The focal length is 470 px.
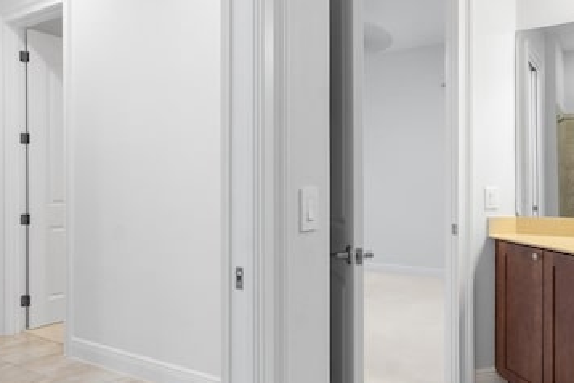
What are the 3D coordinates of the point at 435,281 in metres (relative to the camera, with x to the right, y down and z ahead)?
(1.90, 1.14, 5.78)

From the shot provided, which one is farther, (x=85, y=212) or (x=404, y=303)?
(x=404, y=303)

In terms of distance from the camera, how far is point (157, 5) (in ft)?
9.73

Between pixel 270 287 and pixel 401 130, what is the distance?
5618 mm

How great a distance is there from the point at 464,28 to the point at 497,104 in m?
0.45

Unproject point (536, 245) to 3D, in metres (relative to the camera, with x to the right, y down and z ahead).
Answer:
(1.18, 0.26, 2.09)

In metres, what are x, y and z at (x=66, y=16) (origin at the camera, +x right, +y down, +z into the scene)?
(-1.46, -1.18, 3.57)

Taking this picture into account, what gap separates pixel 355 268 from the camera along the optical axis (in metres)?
1.49

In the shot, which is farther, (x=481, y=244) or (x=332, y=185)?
(x=481, y=244)

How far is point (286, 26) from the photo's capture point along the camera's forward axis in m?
1.25

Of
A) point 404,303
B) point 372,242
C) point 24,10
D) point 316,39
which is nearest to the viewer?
point 316,39

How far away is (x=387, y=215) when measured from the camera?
21.6 ft

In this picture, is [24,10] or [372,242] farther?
[372,242]

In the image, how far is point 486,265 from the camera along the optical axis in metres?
2.49

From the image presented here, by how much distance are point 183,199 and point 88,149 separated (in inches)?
39.5

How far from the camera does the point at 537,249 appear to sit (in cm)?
209

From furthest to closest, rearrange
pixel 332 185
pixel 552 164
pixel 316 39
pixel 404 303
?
pixel 404 303
pixel 552 164
pixel 332 185
pixel 316 39

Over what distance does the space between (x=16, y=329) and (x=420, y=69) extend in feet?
17.2

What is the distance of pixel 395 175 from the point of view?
6528 mm

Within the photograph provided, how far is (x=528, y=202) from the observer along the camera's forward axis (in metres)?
2.48

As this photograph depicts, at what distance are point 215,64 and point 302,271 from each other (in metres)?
1.67

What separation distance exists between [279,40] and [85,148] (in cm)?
257

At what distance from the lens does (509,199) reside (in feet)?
8.22
